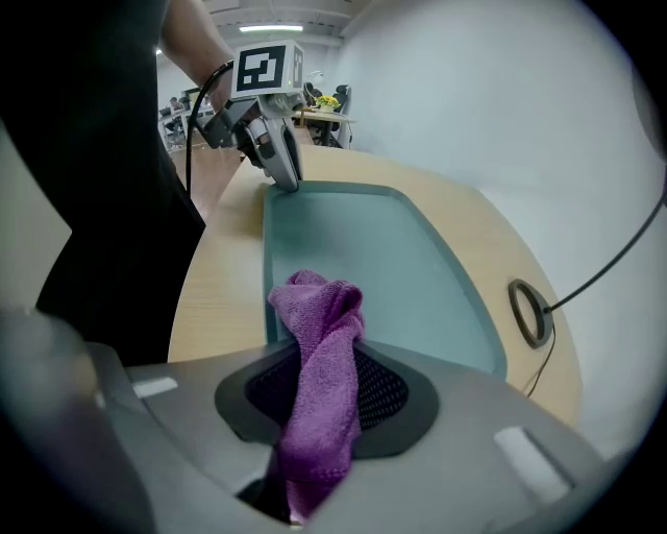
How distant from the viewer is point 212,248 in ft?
0.500

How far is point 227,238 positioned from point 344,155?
376 millimetres

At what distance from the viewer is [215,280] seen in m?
0.133

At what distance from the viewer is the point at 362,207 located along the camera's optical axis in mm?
236

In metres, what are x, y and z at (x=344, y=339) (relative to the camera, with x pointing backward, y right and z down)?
(-0.088, 0.007, 0.046)

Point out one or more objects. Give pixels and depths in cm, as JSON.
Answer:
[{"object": "purple cloth", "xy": [319, 356], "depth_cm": 8.2}]

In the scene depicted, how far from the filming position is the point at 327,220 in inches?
7.96

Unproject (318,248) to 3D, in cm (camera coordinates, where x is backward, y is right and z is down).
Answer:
(-17.3, -1.6, -1.6)

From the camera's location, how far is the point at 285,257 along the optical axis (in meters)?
0.159

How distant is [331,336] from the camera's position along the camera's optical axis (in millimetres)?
88

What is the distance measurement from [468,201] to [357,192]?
0.433 metres

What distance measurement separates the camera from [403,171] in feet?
1.317

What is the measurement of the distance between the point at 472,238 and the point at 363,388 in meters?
0.352

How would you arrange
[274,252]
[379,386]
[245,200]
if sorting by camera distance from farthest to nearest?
[245,200] > [274,252] > [379,386]

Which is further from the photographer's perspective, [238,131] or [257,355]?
[238,131]

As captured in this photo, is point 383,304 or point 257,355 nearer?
point 257,355

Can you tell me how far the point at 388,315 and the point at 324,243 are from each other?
0.103 meters

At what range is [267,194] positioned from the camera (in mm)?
205
